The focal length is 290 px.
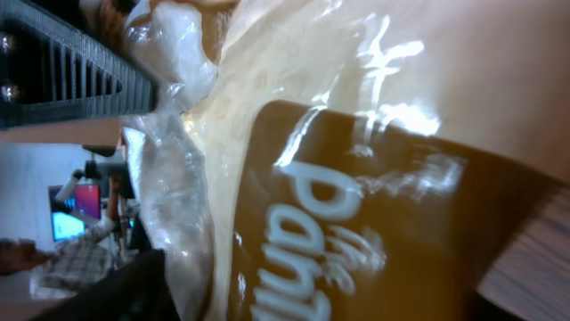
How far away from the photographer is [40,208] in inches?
111.49

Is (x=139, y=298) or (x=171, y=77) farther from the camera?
(x=171, y=77)

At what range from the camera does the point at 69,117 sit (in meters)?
0.13

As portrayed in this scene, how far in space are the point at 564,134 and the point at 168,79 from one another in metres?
0.17

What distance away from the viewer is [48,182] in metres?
2.89

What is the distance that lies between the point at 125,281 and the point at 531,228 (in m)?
0.16

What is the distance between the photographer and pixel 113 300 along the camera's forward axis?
6.7 centimetres

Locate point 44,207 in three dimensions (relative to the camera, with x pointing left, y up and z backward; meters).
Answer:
(2.358, -0.476, -2.837)

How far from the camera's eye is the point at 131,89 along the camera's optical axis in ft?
0.41

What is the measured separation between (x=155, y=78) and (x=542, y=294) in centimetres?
19.6

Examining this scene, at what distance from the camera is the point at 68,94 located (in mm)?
130

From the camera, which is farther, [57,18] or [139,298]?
[57,18]

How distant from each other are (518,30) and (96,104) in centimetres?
18.4

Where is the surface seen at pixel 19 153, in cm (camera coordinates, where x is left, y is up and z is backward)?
(267.5, 5.6, -290.5)

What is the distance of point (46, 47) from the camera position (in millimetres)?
122

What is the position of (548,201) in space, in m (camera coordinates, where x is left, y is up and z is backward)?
(-0.117, -0.018, -0.126)

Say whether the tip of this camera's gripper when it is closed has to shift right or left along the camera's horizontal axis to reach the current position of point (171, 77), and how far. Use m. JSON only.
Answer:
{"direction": "left", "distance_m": 0.047}

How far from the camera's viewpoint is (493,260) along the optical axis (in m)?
0.14

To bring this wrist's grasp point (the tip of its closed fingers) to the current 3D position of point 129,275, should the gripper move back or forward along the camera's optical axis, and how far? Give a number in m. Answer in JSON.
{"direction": "back", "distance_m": 0.021}

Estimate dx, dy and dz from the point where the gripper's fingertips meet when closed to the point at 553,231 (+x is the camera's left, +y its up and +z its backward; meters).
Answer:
(-0.118, 0.003, -0.030)

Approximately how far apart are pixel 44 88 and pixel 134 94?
0.04 meters

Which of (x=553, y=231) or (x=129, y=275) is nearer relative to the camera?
(x=129, y=275)

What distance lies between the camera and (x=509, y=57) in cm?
11.8

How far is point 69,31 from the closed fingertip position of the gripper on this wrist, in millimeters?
127

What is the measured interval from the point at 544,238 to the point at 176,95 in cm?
17.2
